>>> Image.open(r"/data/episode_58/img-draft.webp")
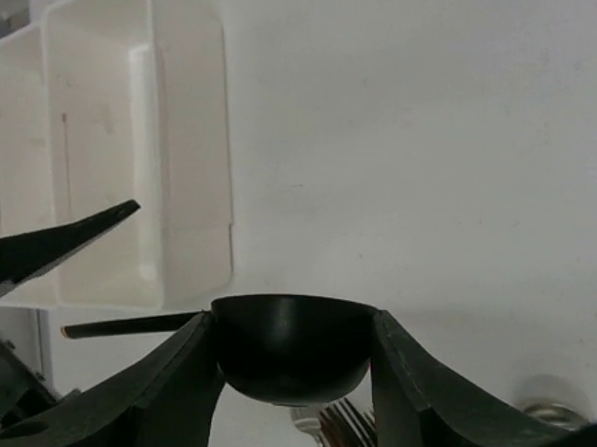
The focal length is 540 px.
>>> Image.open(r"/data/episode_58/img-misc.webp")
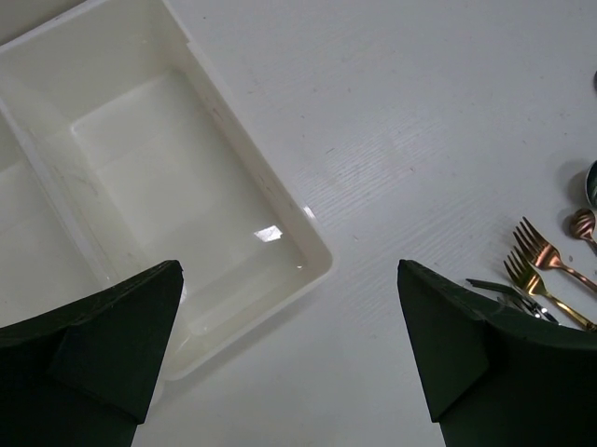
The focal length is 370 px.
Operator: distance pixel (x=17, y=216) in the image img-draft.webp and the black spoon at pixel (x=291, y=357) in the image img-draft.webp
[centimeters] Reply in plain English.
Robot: The distance separating pixel (x=17, y=216) in the image img-draft.webp and the black spoon at pixel (x=291, y=357) in the image img-draft.webp is roughly 56.3 cm.
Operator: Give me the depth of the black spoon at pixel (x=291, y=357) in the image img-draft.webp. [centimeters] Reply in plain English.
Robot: The distance between the lens and the black spoon at pixel (x=291, y=357) in the image img-draft.webp is 13.2 cm.
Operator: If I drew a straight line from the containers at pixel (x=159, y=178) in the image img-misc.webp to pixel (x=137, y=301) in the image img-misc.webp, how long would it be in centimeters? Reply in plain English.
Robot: The vector from the containers at pixel (x=159, y=178) in the image img-misc.webp to pixel (x=137, y=301) in the image img-misc.webp has a length of 25.2 cm.
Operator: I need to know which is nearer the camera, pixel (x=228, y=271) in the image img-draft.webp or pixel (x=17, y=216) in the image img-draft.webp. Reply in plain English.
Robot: Of pixel (x=228, y=271) in the image img-draft.webp and pixel (x=17, y=216) in the image img-draft.webp, the one in front from the camera's view is pixel (x=228, y=271) in the image img-draft.webp.
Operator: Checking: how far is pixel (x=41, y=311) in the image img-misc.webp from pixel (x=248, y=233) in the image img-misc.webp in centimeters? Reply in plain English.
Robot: The Euclidean distance from pixel (x=41, y=311) in the image img-misc.webp to pixel (x=248, y=233) in the image img-misc.webp measures 19.3 cm.
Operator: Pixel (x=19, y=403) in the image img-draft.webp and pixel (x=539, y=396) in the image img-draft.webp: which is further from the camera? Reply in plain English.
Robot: Between pixel (x=19, y=403) in the image img-draft.webp and pixel (x=539, y=396) in the image img-draft.webp, the more distant from the lens is pixel (x=539, y=396) in the image img-draft.webp.
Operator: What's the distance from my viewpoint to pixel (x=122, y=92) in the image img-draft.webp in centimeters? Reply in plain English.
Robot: Measured from the camera, pixel (x=122, y=92) in the image img-draft.webp is 55.7 cm away.
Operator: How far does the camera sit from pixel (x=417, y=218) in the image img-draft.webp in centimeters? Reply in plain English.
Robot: The range from the camera to pixel (x=417, y=218) in the image img-draft.webp is 38.9 cm.
